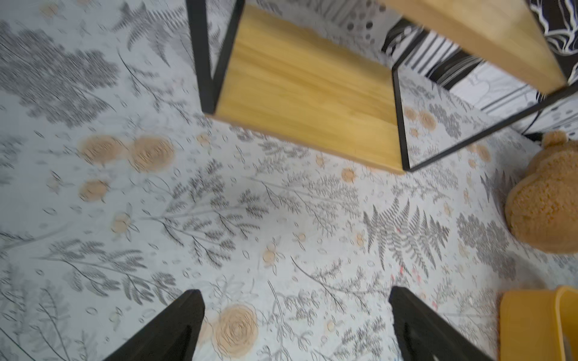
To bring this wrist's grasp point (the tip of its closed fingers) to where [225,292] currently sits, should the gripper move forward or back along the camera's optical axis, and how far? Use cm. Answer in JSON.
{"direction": "forward", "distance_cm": 9.6}

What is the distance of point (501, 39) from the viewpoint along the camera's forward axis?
14.6 cm

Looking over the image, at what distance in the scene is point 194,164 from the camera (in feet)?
0.716

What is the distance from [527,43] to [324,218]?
0.225m

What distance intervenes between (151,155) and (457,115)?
545 millimetres

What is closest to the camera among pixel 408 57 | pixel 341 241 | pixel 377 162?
pixel 341 241

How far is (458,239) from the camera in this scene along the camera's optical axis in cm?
31.2

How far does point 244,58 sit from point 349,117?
16.5cm

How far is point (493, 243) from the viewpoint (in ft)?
1.100

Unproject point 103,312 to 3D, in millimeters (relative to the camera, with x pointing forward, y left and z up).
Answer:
(160, 149, -97)

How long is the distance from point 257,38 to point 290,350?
358mm

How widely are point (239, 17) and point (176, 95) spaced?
148 mm

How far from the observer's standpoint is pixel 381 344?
0.734 ft

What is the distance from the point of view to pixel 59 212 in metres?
0.170

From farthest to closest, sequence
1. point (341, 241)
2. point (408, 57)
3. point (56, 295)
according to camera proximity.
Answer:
1. point (408, 57)
2. point (341, 241)
3. point (56, 295)

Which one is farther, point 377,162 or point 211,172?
point 377,162

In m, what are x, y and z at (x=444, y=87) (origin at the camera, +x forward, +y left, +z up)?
(0.458, -0.343, 0.198)

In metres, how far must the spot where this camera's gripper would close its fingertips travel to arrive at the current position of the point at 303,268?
0.133

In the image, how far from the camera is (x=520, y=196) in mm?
333

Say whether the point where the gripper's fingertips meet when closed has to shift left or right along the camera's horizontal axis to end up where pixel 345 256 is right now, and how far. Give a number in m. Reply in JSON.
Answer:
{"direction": "right", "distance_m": 0.063}

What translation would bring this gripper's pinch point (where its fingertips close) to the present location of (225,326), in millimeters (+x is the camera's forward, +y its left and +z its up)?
(88, 60, -72)

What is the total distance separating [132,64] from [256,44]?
15.2cm

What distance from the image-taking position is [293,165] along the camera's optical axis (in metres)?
0.258

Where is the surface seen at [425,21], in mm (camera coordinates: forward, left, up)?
(132, -86, 97)

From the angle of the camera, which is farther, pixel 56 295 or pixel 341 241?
pixel 341 241

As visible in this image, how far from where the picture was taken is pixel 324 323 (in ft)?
0.693

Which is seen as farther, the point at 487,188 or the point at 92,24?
the point at 487,188
